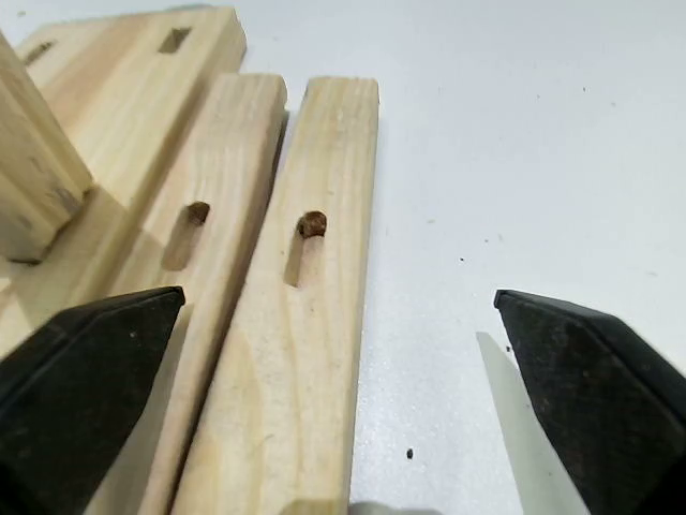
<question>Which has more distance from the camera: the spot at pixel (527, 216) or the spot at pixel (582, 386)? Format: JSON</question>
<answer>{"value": "spot at pixel (527, 216)"}</answer>
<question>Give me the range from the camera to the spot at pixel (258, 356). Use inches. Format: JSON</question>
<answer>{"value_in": 3.5}</answer>
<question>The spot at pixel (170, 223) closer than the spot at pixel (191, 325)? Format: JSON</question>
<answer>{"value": false}</answer>
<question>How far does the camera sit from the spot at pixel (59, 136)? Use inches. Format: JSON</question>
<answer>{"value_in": 4.1}</answer>
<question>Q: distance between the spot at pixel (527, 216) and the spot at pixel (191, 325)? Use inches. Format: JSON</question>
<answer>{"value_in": 5.3}</answer>
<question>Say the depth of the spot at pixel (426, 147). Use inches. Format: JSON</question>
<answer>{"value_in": 6.4}</answer>
